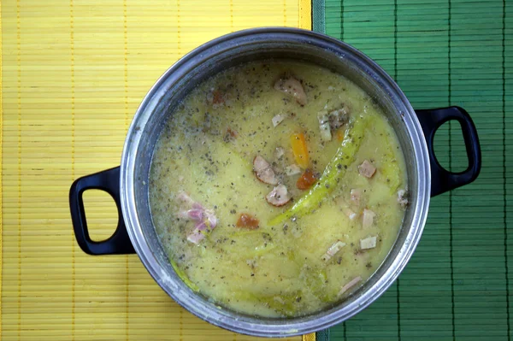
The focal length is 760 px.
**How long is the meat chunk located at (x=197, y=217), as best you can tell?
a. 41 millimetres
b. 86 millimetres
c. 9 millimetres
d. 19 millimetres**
a.

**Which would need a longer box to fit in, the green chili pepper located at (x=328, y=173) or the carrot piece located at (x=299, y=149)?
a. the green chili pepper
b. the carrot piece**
a.

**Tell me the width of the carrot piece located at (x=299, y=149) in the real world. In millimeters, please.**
11 millimetres

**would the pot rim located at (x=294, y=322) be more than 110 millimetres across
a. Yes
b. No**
a.

